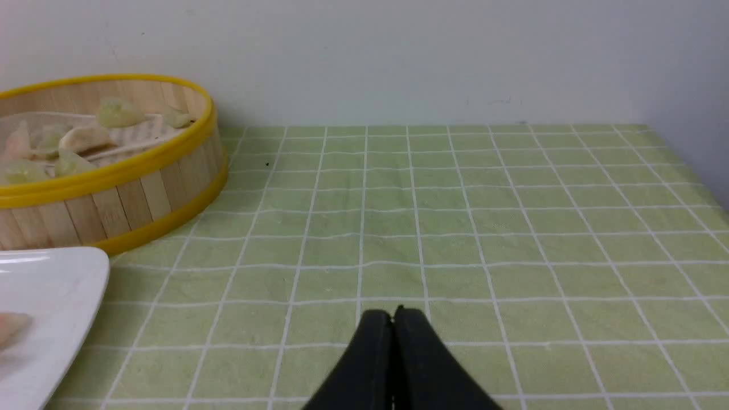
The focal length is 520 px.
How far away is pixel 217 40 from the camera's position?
566 mm

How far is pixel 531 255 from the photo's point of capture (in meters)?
0.397

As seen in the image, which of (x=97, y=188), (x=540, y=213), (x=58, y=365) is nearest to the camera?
(x=58, y=365)

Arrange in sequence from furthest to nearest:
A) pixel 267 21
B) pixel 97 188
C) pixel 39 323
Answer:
pixel 267 21 > pixel 97 188 > pixel 39 323

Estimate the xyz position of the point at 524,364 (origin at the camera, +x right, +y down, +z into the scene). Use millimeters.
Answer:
(89, 89, 309)

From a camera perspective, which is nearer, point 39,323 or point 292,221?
point 39,323

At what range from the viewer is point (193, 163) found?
0.444 metres

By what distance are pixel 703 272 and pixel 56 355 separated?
436 mm

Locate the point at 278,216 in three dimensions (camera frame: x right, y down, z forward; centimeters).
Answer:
(-8.5, 0.2, 45.3)

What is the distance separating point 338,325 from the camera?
1.115ft

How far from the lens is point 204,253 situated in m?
0.411

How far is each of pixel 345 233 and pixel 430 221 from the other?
74 millimetres

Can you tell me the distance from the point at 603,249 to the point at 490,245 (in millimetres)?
86

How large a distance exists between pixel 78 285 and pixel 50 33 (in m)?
0.356

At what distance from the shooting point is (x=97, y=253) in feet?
1.206

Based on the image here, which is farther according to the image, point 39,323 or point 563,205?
point 563,205

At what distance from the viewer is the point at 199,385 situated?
11.94 inches

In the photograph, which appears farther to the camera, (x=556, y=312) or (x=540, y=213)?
(x=540, y=213)

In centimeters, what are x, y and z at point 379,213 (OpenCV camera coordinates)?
(0.3, -0.1, 45.3)

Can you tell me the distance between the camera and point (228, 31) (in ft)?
1.836

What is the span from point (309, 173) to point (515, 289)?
0.245 metres

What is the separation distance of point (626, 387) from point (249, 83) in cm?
48.3

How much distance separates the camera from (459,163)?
0.529 meters
